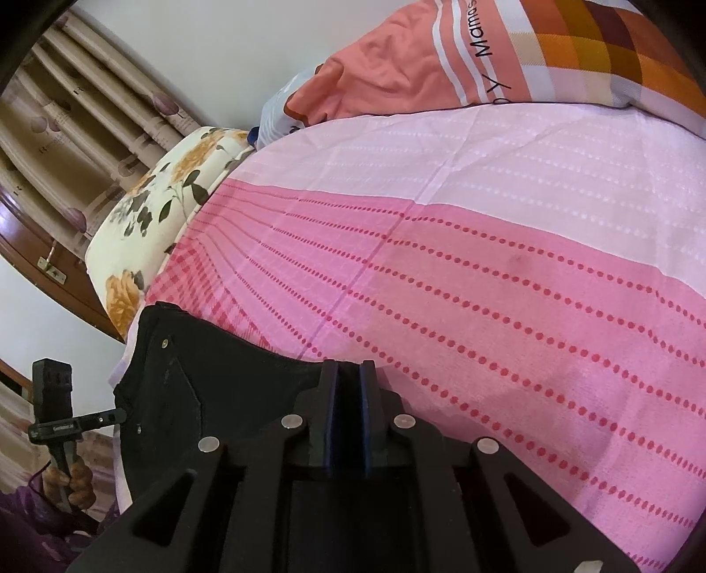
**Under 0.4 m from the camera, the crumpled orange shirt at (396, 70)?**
yes

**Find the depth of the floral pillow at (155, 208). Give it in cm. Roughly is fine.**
Approximately 50 cm.

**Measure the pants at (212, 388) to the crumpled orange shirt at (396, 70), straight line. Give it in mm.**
Straight line: 341 mm.

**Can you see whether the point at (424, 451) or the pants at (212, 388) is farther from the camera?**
Farther: the pants at (212, 388)

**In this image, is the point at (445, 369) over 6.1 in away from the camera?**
no

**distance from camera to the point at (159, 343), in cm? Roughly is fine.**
I'd say 22 cm.

